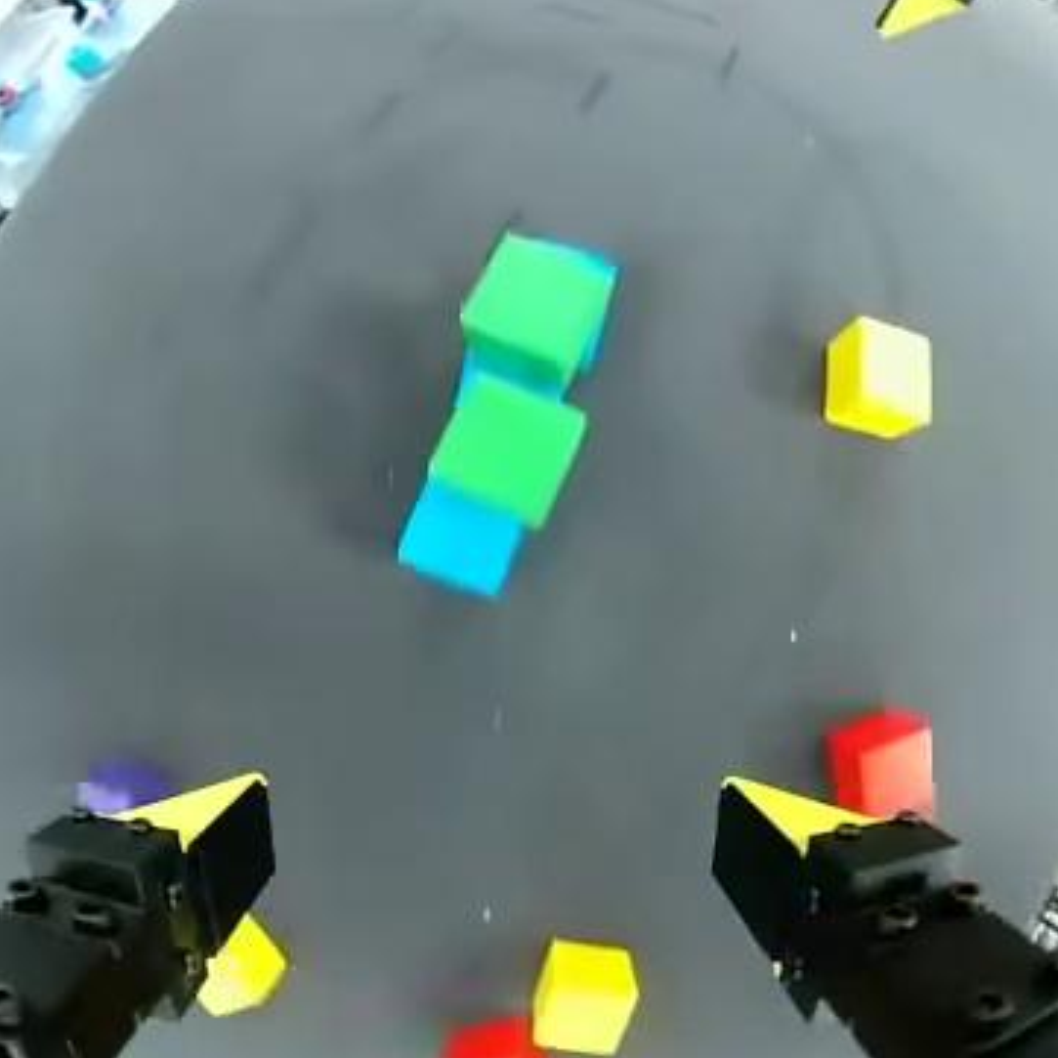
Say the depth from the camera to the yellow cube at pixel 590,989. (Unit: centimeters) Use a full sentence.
Along the camera's viewing axis, the yellow cube at pixel 590,989 is 17.0 centimeters out.
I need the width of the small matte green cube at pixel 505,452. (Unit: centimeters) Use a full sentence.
A grasp on the small matte green cube at pixel 505,452 requires a jaw opening of about 3.1 centimeters.
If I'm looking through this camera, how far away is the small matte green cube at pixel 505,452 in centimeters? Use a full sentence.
Measured from the camera, the small matte green cube at pixel 505,452 is 15.1 centimeters away.
